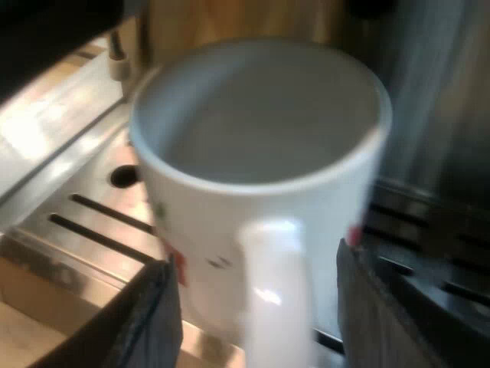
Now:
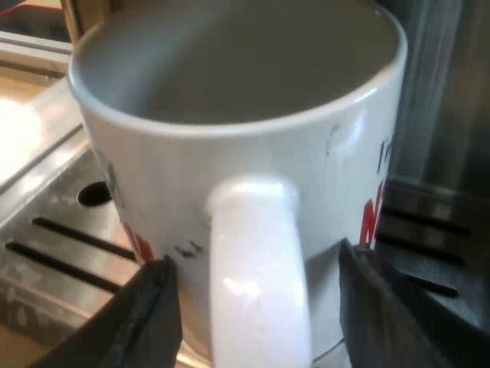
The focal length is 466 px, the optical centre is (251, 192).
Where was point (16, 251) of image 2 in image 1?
[56, 223]
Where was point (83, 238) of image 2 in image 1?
[112, 213]
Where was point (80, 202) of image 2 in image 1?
[110, 182]
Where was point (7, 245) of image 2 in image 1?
[49, 217]
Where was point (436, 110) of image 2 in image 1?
[417, 125]
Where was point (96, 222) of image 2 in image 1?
[123, 201]
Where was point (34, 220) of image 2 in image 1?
[71, 196]
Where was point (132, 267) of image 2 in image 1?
[156, 241]
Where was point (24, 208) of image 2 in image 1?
[62, 186]
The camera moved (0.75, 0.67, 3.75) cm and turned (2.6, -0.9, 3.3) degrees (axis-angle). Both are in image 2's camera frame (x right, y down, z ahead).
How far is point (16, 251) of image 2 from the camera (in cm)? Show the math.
Same point in image 1: (56, 223)
Lens distortion: small
Corrected for the turn = (56, 223) rotated by (-2.6, 0.9, -3.3) degrees = (66, 255)
Shift in x = 66 - 16 = 50 px
Pixels from centre = 66 - 251 = -185 px
Depth = (focal length · move right - pixels from centre · move ahead) / shift = (466 · 0.75 - (-185) · 3.75) / 50 = (349.5 - (-693.75)) / 50 = 1043.25 / 50 = 20.9 cm
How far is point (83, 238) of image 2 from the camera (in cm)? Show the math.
Same point in image 1: (112, 213)
Lens distortion: small
Corrected for the turn = (112, 213) rotated by (-2.6, 0.9, -3.3) degrees = (122, 242)
Shift in x = 122 - 83 = 39 px
Pixels from centre = 122 - 251 = -129 px
Depth = (focal length · move right - pixels from centre · move ahead) / shift = (466 · 0.75 - (-129) · 3.75) / 39 = (349.5 - (-483.75)) / 39 = 833.25 / 39 = 21.4 cm
